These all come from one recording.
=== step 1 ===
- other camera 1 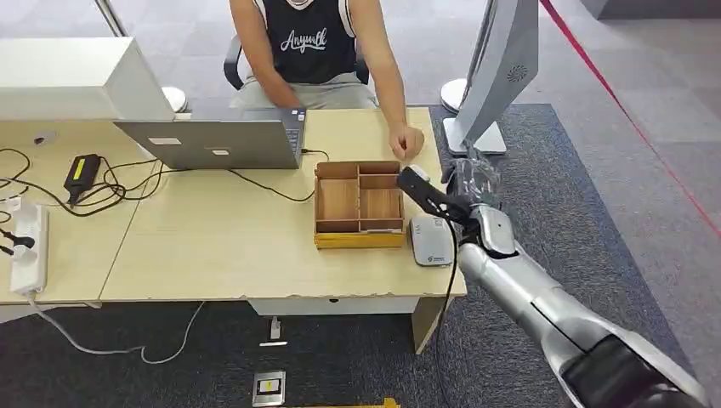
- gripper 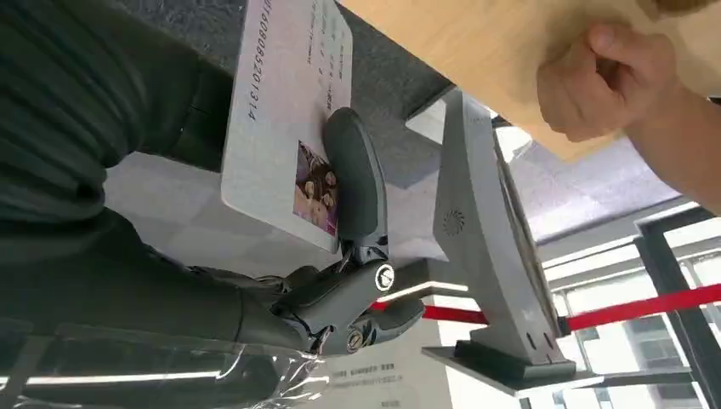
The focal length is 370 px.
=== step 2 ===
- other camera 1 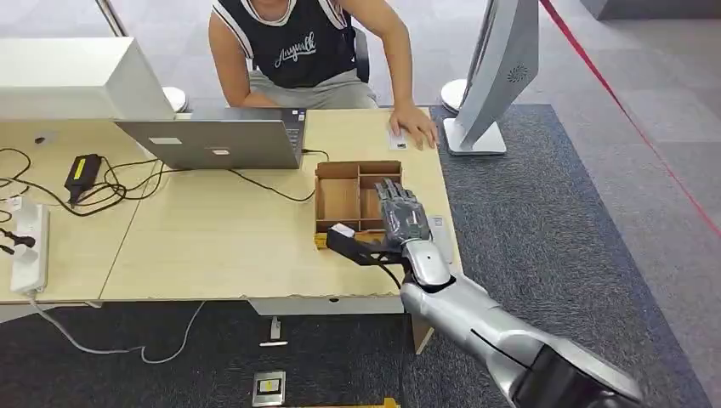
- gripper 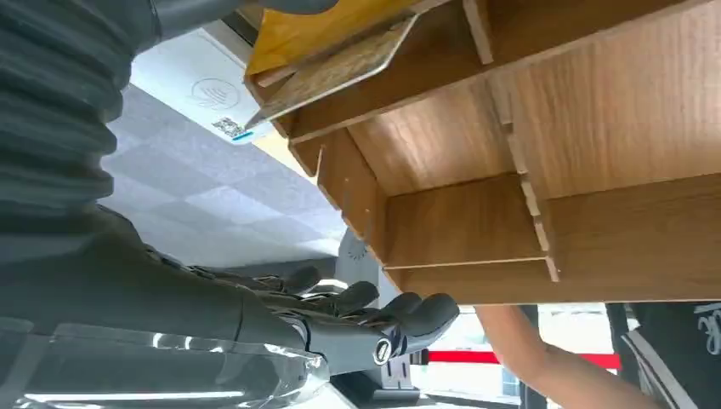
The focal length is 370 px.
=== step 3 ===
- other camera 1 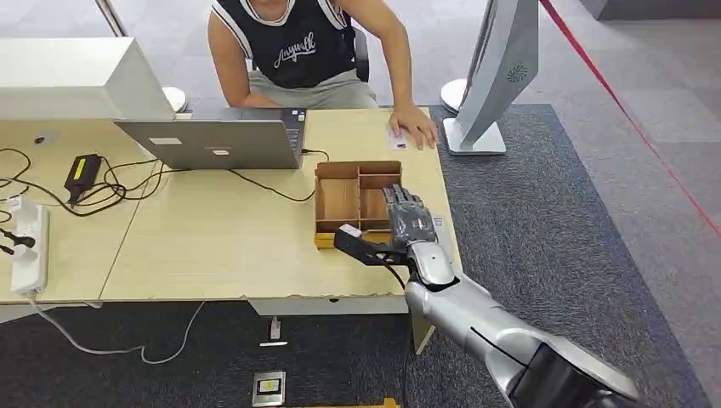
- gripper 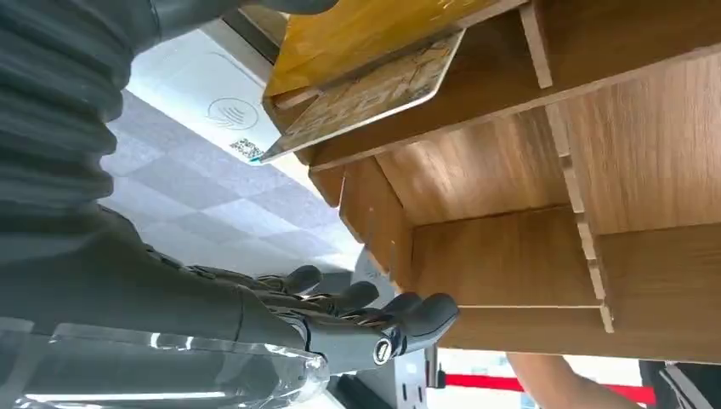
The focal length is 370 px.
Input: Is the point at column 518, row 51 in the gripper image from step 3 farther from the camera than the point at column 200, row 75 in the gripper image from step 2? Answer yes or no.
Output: No
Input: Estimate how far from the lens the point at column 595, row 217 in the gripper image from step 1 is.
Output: 2.97 metres
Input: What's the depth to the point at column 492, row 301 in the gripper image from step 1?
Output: 1.11 metres
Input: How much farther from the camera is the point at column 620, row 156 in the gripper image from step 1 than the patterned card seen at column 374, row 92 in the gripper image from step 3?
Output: 1.98 metres
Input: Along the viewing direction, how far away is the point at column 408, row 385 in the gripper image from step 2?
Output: 1.31 metres
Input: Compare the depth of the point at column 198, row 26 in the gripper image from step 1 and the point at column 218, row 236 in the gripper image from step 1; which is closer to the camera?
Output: The point at column 198, row 26 in the gripper image from step 1
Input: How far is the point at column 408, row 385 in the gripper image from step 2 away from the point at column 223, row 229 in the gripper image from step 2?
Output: 2.32 metres
